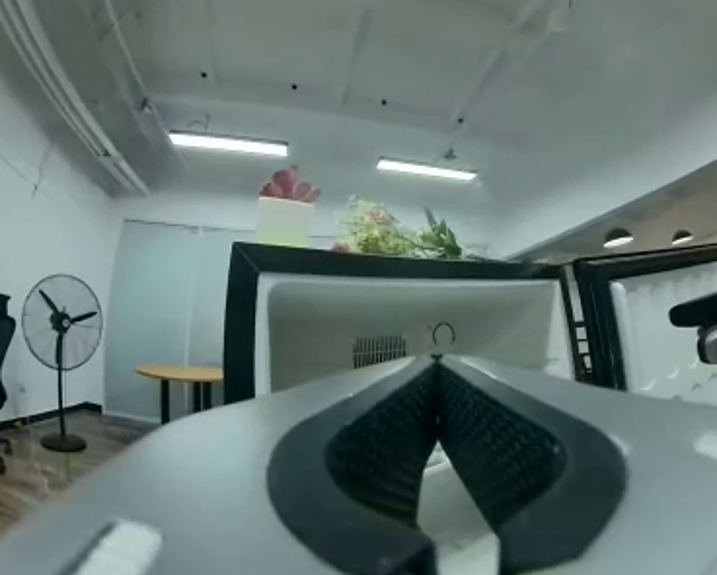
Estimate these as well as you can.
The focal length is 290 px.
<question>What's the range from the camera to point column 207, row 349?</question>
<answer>13 ft.</answer>
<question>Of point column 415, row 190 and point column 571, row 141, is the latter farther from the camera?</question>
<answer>No.</answer>
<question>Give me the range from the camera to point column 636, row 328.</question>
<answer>1 ft.</answer>
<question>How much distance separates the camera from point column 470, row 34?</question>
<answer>7 ft.</answer>
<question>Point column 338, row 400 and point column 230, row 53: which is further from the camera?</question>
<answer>Point column 230, row 53.</answer>
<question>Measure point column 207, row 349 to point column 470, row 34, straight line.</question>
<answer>16 ft.</answer>
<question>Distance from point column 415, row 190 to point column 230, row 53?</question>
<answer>11 ft.</answer>
